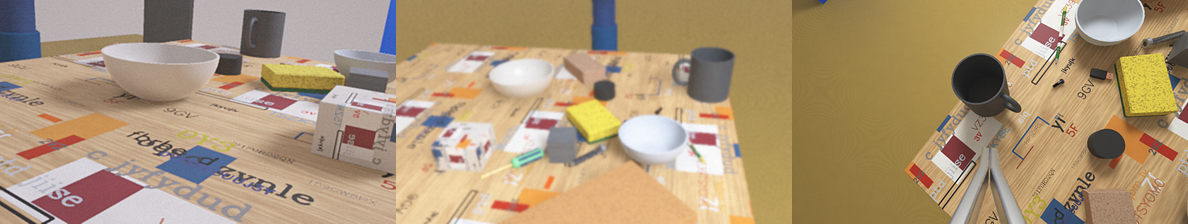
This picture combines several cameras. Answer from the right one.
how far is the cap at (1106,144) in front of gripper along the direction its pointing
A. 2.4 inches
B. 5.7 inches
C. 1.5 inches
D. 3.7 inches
B
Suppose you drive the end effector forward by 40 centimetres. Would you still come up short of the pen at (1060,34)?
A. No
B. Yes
A
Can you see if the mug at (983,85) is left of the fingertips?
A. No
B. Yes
B
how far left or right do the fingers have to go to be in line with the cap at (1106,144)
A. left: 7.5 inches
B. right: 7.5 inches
B
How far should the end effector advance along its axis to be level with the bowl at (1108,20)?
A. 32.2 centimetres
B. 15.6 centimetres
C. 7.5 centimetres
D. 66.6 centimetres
A
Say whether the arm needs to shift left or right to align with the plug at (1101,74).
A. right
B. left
A
